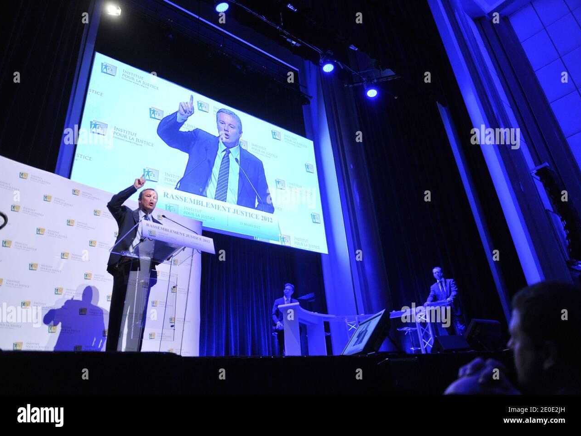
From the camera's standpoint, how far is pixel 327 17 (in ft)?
14.2

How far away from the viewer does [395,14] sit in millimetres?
5330

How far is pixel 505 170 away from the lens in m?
5.11

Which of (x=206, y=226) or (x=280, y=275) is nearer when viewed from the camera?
(x=206, y=226)

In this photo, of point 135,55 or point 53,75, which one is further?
point 135,55

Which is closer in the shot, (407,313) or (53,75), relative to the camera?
(53,75)

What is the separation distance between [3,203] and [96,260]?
77 centimetres

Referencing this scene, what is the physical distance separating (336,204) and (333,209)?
90 mm

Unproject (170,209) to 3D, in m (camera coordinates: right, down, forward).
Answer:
(-1.21, -0.09, 3.96)

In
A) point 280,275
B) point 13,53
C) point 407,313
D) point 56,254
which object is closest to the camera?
point 56,254

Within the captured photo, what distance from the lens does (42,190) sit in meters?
3.06

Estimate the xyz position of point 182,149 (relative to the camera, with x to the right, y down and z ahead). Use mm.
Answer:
(-1216, -768, 4428)

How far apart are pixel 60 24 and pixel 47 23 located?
0.48 ft

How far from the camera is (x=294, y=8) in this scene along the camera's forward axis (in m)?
4.20

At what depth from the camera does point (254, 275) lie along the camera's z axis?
578 centimetres

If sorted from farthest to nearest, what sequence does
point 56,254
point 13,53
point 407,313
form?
1. point 407,313
2. point 13,53
3. point 56,254

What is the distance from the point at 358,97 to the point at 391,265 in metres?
2.97

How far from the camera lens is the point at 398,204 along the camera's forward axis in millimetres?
6344

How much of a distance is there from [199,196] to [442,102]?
4153 mm

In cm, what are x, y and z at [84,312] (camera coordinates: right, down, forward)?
(-160, 74, 304)

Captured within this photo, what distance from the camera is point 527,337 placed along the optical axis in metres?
0.61

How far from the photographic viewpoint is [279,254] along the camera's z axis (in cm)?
617

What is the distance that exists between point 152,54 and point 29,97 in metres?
2.33
